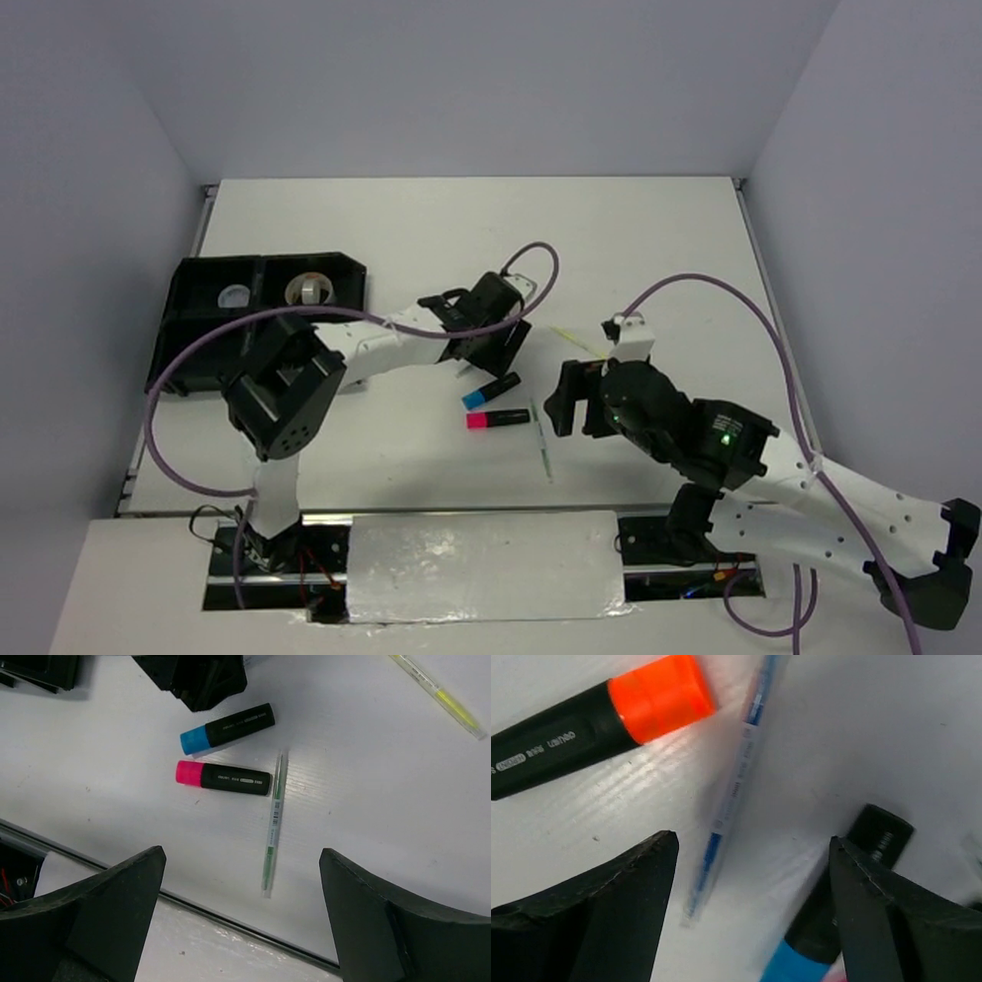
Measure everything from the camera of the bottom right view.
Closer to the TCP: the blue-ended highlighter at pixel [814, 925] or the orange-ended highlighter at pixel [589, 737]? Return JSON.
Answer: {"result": "blue-ended highlighter"}
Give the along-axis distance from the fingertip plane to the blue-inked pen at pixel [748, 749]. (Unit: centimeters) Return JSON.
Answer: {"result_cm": 3.6}
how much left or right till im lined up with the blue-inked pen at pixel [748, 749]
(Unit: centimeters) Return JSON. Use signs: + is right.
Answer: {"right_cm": -0.2}
